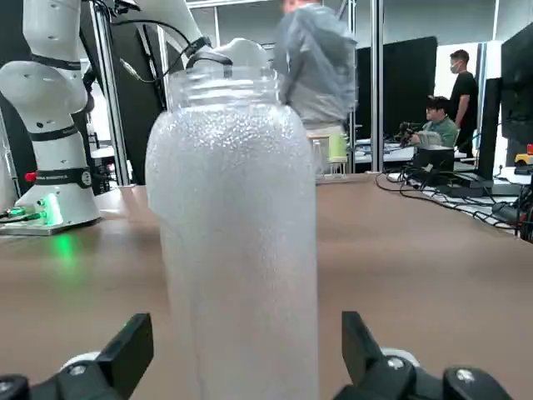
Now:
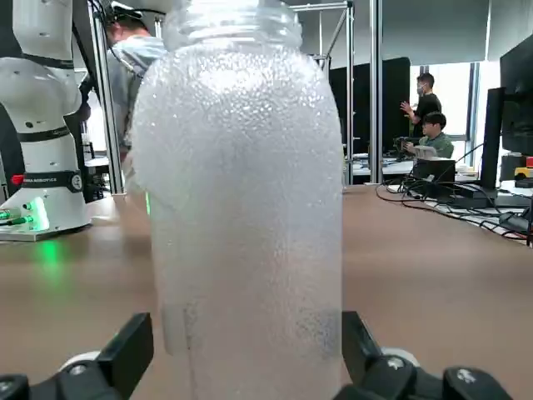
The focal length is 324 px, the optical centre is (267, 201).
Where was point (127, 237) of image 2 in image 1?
[134, 230]
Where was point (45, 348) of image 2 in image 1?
[68, 335]
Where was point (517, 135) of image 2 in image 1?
[515, 124]
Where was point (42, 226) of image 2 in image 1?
[55, 221]
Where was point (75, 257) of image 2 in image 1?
[87, 251]
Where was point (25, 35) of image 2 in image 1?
[34, 38]
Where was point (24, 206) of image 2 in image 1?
[38, 202]
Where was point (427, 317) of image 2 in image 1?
[410, 305]
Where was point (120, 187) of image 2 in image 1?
[126, 178]
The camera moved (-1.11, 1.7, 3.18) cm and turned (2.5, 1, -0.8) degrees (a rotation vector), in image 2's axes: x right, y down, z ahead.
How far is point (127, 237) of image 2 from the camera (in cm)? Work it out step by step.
In image 1: (134, 230)
Lens distortion: small
Corrected for the turn = (134, 230) rotated by (-2.5, -1, 0.8) degrees = (126, 243)
Disparity in y = 243 - 237 = 6 px, too small to triangulate
Depth by eye ≈ 72.4 cm
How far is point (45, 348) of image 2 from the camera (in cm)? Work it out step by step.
In image 1: (68, 335)
Lens distortion: small
Corrected for the turn = (68, 335) rotated by (-2.5, -1, 0.8) degrees = (54, 351)
Disparity in x = 54 - 45 = 9 px, too small to triangulate
Depth by eye ≈ 32.4 cm
